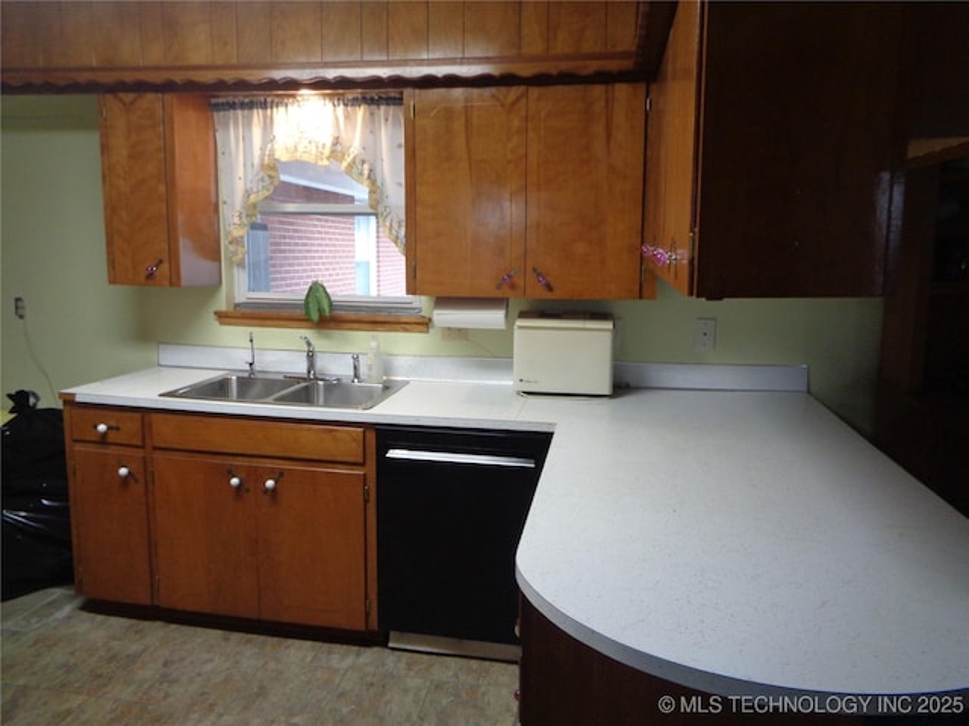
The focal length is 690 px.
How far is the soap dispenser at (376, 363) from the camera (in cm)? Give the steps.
Edges: (374, 338), (376, 383)
Physical size ≈ 17.7 cm
Size in pixels = √((376 - 374)² + (383 - 338)²) = 45 px
Distance from the camera = focal length × physical size / size in pixels = 690 × 17.7 / 45 = 271.4 cm
